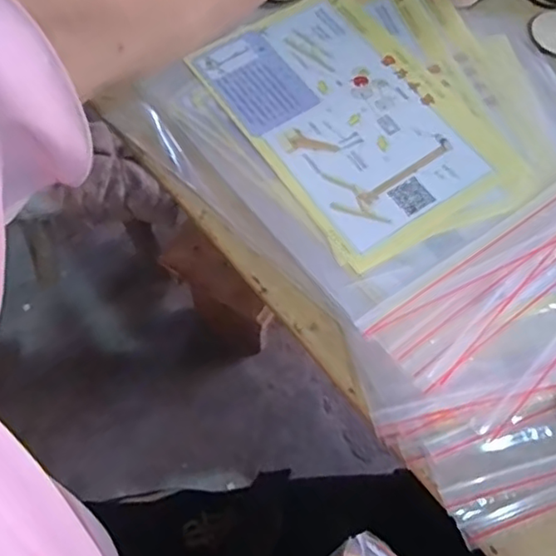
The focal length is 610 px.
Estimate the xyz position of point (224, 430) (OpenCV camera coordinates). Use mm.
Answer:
(-92, 267, 1067)

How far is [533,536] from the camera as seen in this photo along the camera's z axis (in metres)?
0.312

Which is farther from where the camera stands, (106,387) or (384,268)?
(106,387)

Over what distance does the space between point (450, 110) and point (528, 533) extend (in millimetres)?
272

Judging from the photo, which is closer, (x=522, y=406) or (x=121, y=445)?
(x=522, y=406)

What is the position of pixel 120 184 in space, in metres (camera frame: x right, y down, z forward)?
(-0.248, -0.146, 0.978)

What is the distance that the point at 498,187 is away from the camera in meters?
0.391

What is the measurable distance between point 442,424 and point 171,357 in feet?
2.810

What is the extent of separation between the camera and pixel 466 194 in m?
0.391

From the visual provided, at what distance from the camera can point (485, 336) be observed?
34.6 cm

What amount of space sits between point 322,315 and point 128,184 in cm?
69.2

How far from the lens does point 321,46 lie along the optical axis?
0.448 meters

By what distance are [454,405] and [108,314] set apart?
3.013 ft

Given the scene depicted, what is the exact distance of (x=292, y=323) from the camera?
0.362 meters

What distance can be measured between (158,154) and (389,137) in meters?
0.154

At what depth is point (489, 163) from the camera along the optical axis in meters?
0.402

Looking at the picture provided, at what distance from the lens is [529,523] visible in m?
0.314

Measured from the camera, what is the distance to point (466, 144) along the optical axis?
1.343 feet

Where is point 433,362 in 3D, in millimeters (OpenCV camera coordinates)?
(87, 48, 340)

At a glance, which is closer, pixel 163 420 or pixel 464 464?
pixel 464 464

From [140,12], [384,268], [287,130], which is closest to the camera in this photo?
[140,12]

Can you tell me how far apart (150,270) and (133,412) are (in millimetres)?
284

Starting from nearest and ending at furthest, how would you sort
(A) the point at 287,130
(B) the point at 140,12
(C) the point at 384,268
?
1. (B) the point at 140,12
2. (C) the point at 384,268
3. (A) the point at 287,130
